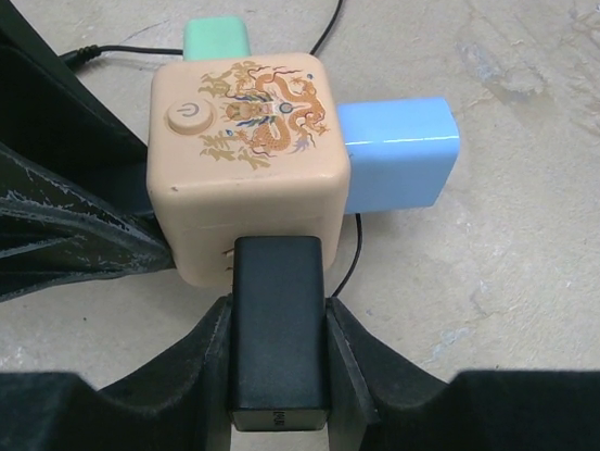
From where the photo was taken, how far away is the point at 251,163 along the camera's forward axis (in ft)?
0.421

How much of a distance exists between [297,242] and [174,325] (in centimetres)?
9.3

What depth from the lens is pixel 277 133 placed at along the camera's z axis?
0.134m

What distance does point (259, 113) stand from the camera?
0.455 feet

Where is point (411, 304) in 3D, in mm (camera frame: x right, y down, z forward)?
(49, 35, 209)

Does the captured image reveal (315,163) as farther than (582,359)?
No

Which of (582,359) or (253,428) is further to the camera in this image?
(582,359)

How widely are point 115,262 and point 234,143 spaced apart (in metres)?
0.048

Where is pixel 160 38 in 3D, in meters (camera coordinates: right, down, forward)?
(-0.068, -0.090, 0.225)

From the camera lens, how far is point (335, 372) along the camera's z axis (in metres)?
0.090

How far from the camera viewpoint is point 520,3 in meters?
0.237

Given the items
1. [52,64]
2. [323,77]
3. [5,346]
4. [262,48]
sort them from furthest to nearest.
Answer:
[262,48]
[5,346]
[323,77]
[52,64]

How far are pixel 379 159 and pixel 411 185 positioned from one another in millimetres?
18

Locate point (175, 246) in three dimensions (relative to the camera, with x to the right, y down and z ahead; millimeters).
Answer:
(-38, 6, 142)

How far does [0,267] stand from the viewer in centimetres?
12.0

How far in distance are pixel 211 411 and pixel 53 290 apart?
0.497 feet

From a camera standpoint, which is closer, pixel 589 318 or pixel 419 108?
pixel 419 108

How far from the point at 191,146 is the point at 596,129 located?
199 mm

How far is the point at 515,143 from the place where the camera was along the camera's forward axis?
224mm

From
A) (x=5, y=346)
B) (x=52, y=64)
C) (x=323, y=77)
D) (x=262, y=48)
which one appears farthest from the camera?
(x=262, y=48)

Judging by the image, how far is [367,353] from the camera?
9.6 cm

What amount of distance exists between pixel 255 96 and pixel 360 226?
9.1cm

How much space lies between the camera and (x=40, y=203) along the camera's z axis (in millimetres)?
99
